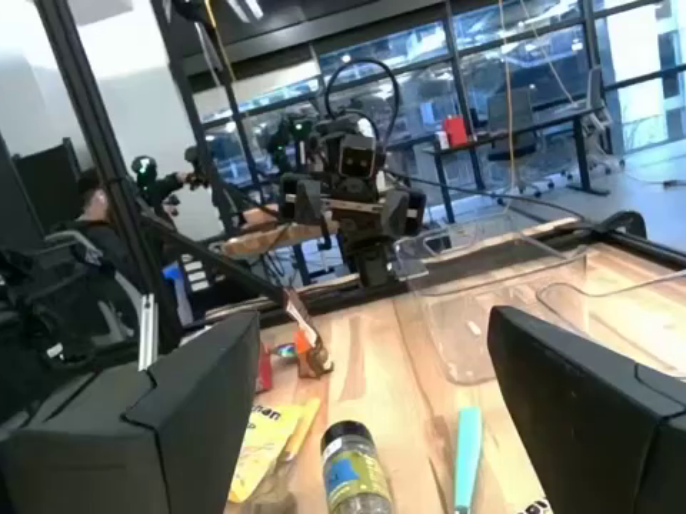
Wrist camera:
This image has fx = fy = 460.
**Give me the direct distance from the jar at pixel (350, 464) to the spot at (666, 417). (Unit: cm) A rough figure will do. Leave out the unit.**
30

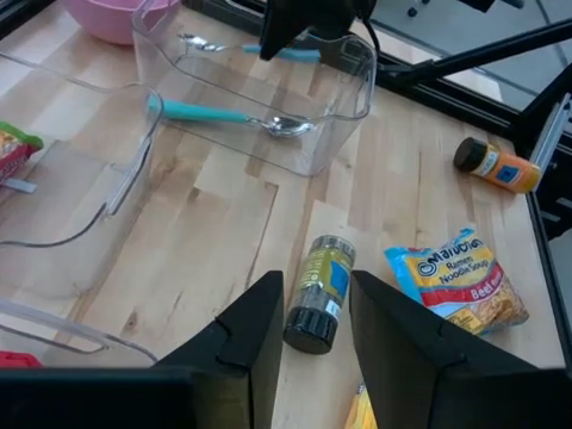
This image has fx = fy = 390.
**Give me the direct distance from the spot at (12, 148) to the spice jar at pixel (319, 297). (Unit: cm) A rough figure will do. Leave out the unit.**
30

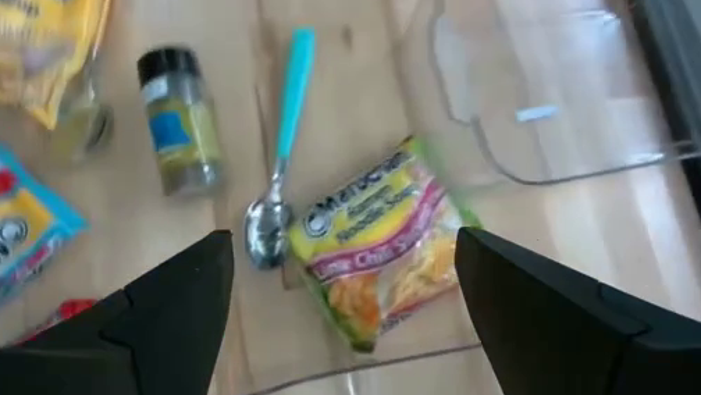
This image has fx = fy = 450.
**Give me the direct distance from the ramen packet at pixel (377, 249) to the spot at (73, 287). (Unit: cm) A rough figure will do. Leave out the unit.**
21

